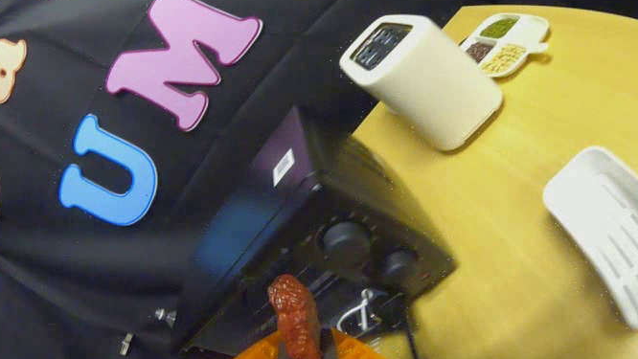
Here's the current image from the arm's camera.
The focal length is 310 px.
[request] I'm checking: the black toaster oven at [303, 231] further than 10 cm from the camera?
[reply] yes
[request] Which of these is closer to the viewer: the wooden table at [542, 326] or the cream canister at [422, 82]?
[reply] wooden table
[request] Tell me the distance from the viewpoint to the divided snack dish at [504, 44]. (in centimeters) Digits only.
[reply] 38
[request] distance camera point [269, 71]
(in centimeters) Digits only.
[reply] 72
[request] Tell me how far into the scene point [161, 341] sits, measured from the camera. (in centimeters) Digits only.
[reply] 84
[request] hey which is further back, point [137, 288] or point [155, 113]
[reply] point [137, 288]
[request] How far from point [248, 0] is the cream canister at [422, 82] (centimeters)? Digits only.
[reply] 59
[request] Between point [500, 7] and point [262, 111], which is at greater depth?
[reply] point [262, 111]
